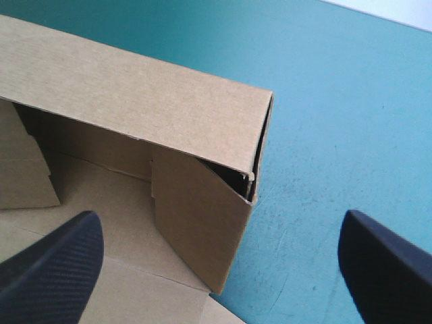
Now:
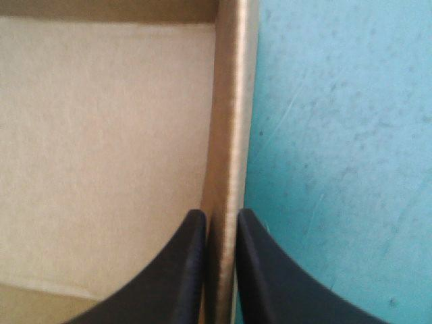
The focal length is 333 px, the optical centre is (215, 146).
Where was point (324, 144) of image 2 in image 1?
[288, 205]
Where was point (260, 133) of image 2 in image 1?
[260, 196]
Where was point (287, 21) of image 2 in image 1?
[275, 149]
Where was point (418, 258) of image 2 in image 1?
[328, 265]
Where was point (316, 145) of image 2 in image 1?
[285, 205]
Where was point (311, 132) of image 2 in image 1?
[283, 199]
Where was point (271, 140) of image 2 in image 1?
[264, 200]
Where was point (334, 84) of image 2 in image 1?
[294, 179]
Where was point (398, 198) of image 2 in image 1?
[320, 235]
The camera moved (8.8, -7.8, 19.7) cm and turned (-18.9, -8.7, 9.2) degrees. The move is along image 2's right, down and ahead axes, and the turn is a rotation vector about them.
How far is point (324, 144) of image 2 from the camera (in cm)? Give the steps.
Same point in image 1: (288, 205)
Lens distortion: small
With the camera's turn undone = (288, 205) rotated by (18.9, 8.7, -9.2) degrees = (344, 77)
Disparity in y = 77 - 144 = -67 px
Pixels from centre = 77 - 146 = -69 px
Depth = (focal length × move down - pixels from centre × move ahead) / disparity = (333 × (-7.8) - (-69) × 19.7) / (-67) = (-2597.4 - (-1359.3)) / (-67) = -1238.1 / (-67) = 18.5 cm
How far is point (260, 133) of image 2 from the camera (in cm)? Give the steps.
Same point in image 1: (260, 196)
Lens distortion: small
With the camera's turn undone = (260, 196) rotated by (18.9, 8.7, -9.2) degrees = (313, 73)
Disparity in y = 73 - 133 = -60 px
Pixels from centre = 73 - 146 = -73 px
Depth = (focal length × move down - pixels from centre × move ahead) / disparity = (333 × (-7.8) - (-73) × 19.7) / (-60) = (-2597.4 - (-1438.1)) / (-60) = -1159.3 / (-60) = 19.3 cm
